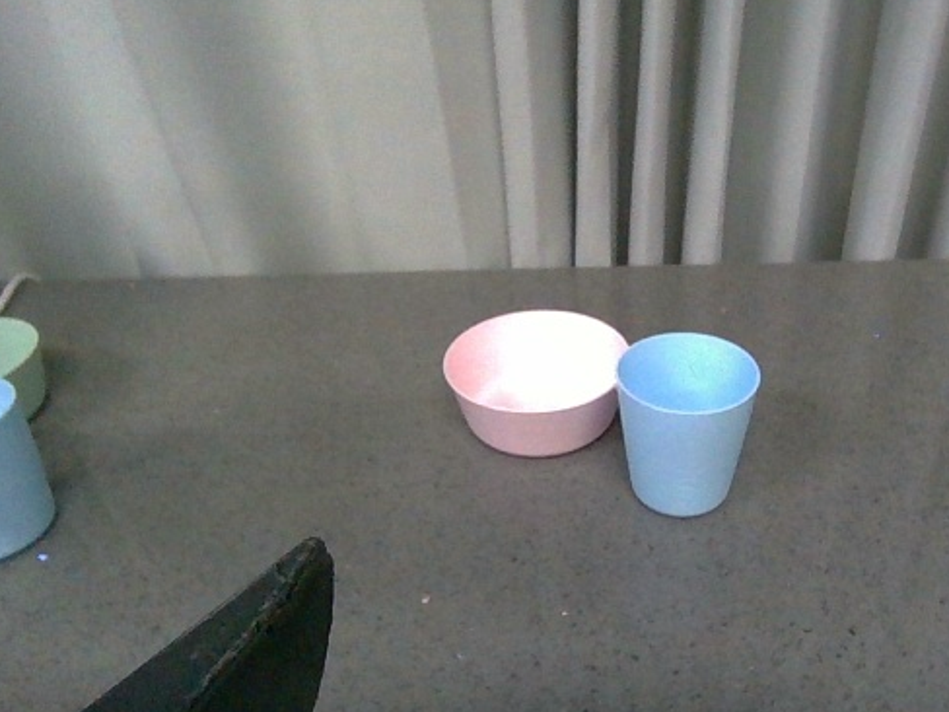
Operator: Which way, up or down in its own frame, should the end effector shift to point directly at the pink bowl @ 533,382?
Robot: It's down in the gripper's frame.
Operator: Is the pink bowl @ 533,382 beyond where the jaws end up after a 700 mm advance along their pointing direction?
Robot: No
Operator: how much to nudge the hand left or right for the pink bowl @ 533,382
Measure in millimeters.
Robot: 46 mm left or so.
